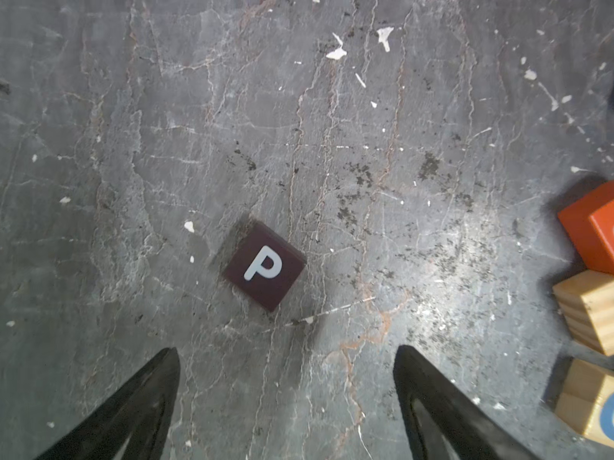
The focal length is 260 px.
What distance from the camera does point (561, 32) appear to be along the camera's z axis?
12.8cm

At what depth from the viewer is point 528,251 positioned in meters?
0.14

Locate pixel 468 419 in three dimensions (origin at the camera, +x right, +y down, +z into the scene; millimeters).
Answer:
(38, 42, 67)

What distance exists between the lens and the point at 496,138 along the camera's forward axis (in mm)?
131

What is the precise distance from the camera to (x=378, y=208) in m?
0.13

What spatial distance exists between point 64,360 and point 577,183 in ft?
0.90

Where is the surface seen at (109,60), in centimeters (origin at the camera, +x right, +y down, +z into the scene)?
(-9.9, -8.0, 11.9)

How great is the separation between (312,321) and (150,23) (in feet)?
0.53

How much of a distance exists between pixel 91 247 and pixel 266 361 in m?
0.11

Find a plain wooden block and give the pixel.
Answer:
(605,310)

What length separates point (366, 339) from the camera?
13.6 centimetres

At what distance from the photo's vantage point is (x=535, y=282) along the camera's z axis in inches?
5.40

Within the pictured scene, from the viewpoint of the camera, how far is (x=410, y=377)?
9.0 cm

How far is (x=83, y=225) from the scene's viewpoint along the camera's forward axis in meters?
0.12

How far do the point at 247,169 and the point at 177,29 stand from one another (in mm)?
73
